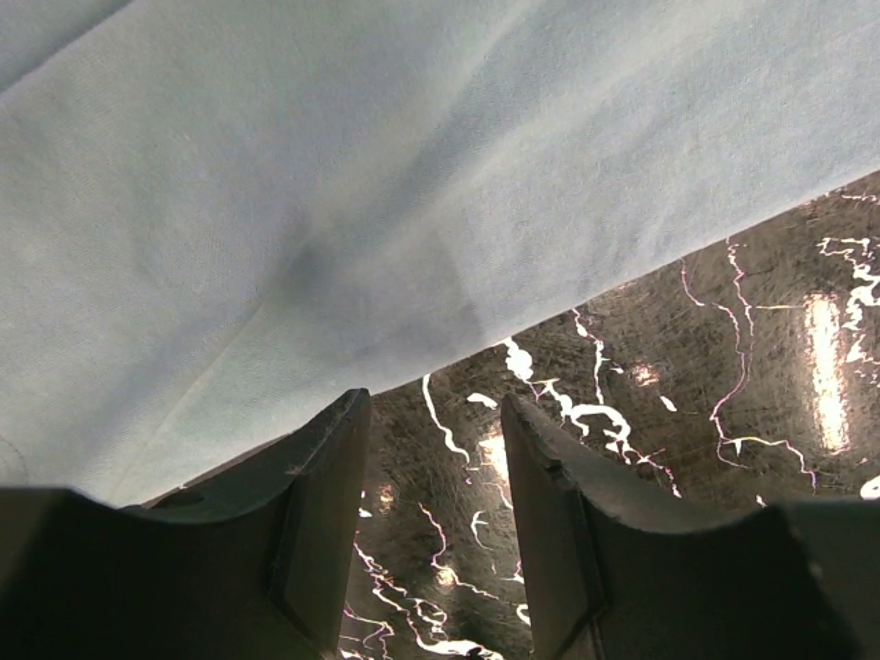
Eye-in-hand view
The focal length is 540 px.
- Project the fingertip-to-cloth at (272,205) vector onto the approach axis: how long is it?
A. 38 millimeters B. 8 millimeters C. 18 millimeters D. 4 millimeters
- A
- Does the cloth at (272,205) lie on the left-hand or right-hand side of the gripper?
A. right B. left
- B
